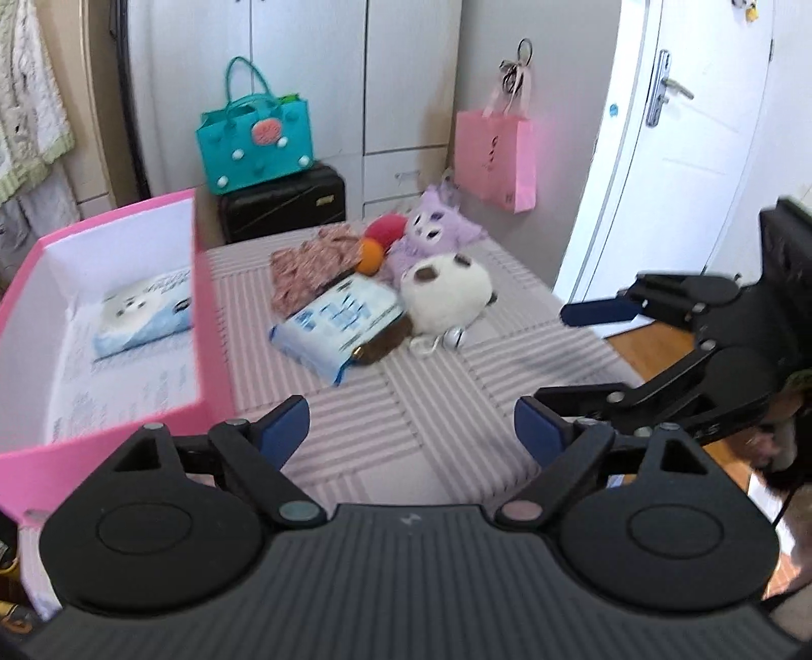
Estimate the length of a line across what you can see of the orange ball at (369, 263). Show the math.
Physical span ≈ 4.0 cm
Endpoints: (367, 276), (374, 240)
Span in pixels = √((374 − 367)² + (276 − 240)²) = 37 px
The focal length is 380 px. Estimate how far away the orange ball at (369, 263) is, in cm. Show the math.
Depth = focal length × physical span ÷ span in pixels = 380 × 4.0 ÷ 37 = 41.1 cm
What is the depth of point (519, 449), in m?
0.268
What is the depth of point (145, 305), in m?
0.322
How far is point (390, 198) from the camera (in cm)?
137.5
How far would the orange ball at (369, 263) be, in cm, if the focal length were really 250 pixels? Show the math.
Depth = focal length × physical span ÷ span in pixels = 250 × 4.0 ÷ 37 = 27.0 cm
